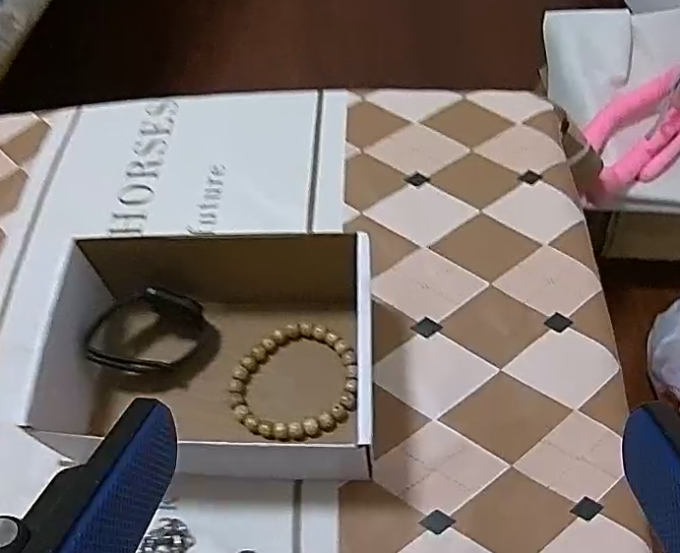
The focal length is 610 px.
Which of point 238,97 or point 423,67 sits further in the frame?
point 423,67

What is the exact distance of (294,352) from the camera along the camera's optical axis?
0.363 meters

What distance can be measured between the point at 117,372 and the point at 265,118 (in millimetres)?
234

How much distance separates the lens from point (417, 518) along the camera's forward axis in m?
0.307

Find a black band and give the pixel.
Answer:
(148, 339)

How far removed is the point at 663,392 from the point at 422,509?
0.543m

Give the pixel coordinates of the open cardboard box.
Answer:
(366,349)

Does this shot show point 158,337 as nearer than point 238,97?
Yes

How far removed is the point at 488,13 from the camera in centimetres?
127.5

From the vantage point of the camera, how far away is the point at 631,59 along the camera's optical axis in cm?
85.9

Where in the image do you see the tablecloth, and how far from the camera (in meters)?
[482,359], 0.353 meters

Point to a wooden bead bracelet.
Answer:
(292, 379)

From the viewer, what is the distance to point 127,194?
1.459 ft

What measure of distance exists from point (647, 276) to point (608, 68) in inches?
13.30

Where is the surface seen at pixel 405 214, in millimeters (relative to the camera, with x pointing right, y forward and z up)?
(45, 417, 43)

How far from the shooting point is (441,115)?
18.36 inches

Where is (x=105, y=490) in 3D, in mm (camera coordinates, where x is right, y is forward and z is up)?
(-37, 87, -34)

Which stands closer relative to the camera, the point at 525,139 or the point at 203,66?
the point at 525,139

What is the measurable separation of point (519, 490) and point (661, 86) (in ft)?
2.367

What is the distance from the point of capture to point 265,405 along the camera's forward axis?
0.347 m

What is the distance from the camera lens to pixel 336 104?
18.95 inches
